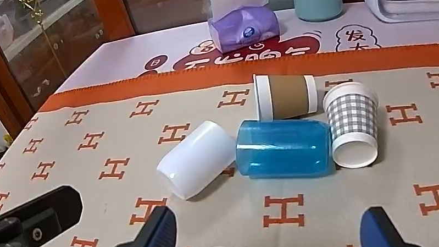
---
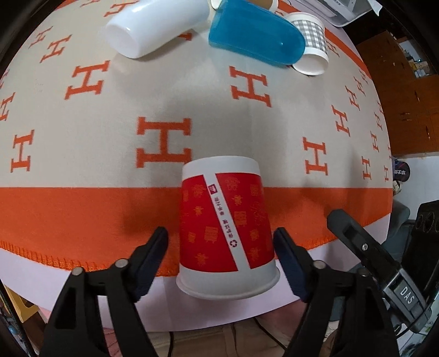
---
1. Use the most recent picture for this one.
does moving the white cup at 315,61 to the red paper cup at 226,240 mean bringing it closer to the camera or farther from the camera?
Closer
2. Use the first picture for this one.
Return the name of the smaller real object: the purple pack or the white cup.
The white cup
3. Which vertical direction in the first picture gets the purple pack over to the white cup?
Down
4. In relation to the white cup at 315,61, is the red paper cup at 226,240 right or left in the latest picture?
Left
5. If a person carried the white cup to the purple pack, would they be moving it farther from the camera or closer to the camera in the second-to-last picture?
Farther
